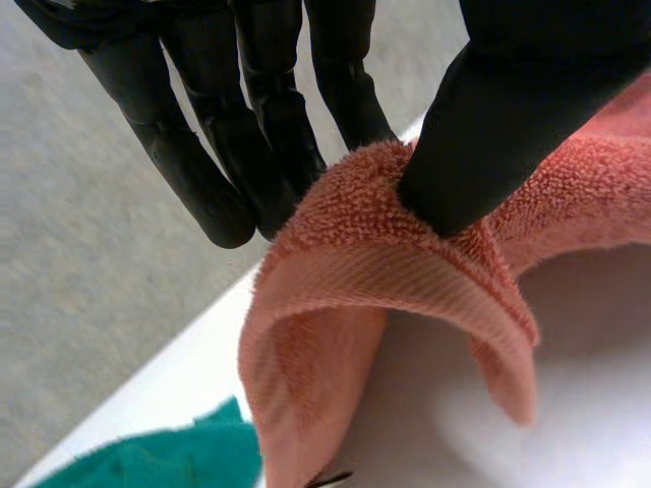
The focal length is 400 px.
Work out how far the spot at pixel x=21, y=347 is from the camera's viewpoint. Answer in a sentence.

I'd estimate 0.547 m.

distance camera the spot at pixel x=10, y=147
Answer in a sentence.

It's roughly 0.503 m from the lens.

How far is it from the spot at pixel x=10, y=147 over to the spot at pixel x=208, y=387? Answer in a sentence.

My estimate is 0.394 m.

